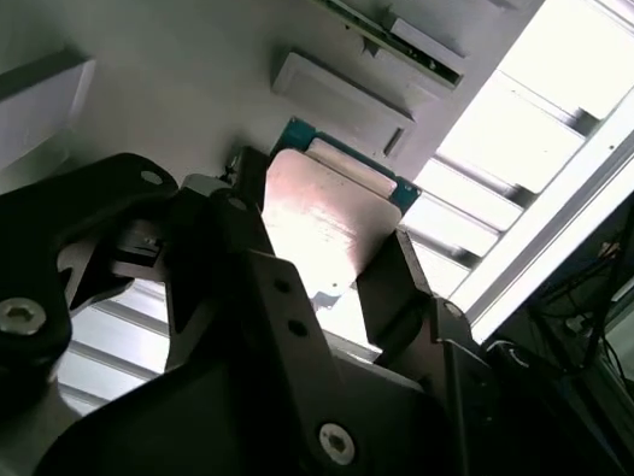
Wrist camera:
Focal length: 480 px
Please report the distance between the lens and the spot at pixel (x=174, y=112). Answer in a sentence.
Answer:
From where the picture was taken, the spot at pixel (x=174, y=112) is about 19.8 cm away.
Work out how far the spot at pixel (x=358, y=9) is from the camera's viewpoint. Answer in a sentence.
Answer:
Relative to the camera, the spot at pixel (x=358, y=9) sits at a depth of 18.0 cm.
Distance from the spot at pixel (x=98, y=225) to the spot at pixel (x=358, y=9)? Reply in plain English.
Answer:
Straight-line distance, the spot at pixel (x=358, y=9) to the spot at pixel (x=98, y=225): 13.5 cm.
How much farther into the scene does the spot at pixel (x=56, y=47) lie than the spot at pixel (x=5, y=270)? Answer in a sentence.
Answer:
The difference in camera distance, the spot at pixel (x=56, y=47) minus the spot at pixel (x=5, y=270), is 11.4 cm.
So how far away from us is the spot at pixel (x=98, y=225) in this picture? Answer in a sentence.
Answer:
Relative to the camera, the spot at pixel (x=98, y=225) sits at a depth of 9.2 cm.
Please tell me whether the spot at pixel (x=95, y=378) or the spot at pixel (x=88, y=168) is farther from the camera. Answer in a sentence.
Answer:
Of the pair the spot at pixel (x=95, y=378) and the spot at pixel (x=88, y=168), the one farther out is the spot at pixel (x=95, y=378).
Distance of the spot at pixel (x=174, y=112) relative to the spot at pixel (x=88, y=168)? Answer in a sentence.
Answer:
The segment joining the spot at pixel (x=88, y=168) and the spot at pixel (x=174, y=112) has a length of 10.4 cm.
